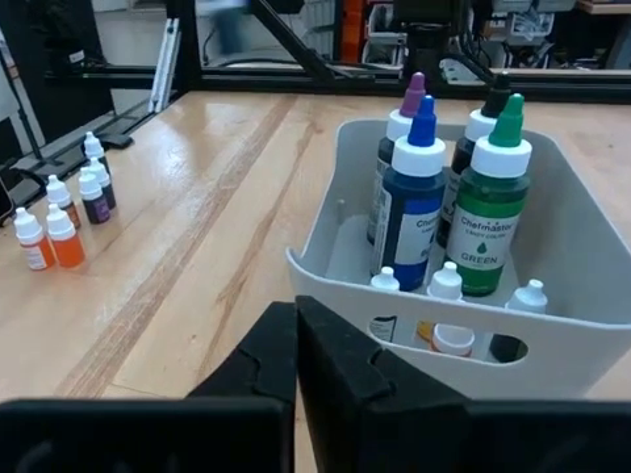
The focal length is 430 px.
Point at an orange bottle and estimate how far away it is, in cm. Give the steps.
Pixel: (59, 225)
Endpoints: (51, 204), (75, 266)
Size in pixels = sqrt((75 - 51)**2 + (266 - 204)**2) = 66 px
True size ~ 4.9 cm
Depth = focal length * true size / size in pixels = 430 * 4.9 / 66 = 31.9 cm
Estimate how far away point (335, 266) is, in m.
0.299
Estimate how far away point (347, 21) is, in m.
2.285
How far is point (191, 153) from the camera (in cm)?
49.2
